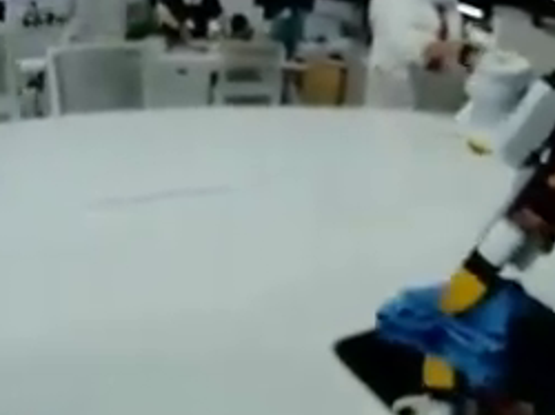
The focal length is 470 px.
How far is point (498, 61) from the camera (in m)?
0.300
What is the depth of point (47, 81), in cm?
161.7
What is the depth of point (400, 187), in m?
0.756
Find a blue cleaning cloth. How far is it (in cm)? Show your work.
Location: (469, 340)
Edge pixels: (383, 308), (506, 339)
Size in pixels = √((506 − 383)² + (339 − 308)²) = 127 px
Physical size ≈ 9.9 cm
Distance from the camera = focal length × physical size ÷ size in pixels = 470 × 9.9 ÷ 127 = 36.6 cm
